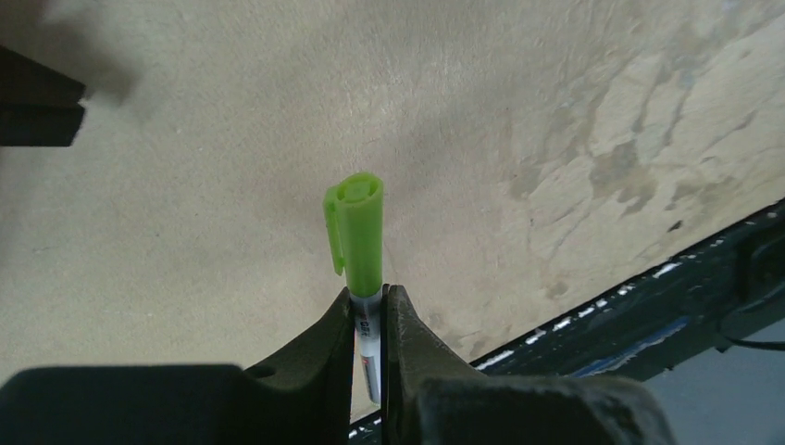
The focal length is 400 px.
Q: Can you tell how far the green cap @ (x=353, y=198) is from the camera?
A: ~95 millimetres
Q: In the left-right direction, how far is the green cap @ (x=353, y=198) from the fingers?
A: 3 millimetres left
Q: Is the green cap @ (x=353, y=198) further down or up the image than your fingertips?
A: up
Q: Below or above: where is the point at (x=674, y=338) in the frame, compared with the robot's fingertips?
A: below
